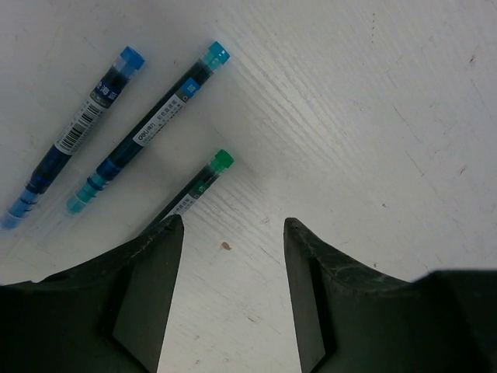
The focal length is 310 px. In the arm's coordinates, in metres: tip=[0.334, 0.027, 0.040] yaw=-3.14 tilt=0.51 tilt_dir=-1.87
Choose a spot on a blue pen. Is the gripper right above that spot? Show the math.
Blue pen: pixel (130, 61)
Where the gripper would land: (225, 200)
Gap right in the image ≈ -0.042 m
Gap up in the image ≈ 0.074 m
Image right, in the arm's axes = (cos(yaw), sin(yaw)) = (cos(-3.14), sin(-3.14)) = (-1.000, -0.002)
Image up, in the arm's axes = (-sin(yaw), cos(yaw)) = (0.002, -1.000)
Move = gap right × image right + gap up × image up = -0.042 × (-1.000, -0.002) + 0.074 × (0.002, -1.000) = (0.042, -0.074) m
Goal = tip + move = (0.334, 0.027) + (0.042, -0.074) = (0.376, -0.047) m
Length of the move = √(0.042² + (-0.074)²) = 0.085 m
Lined up (within 0.02 m)? 0.085 ≥ 0.02, so no
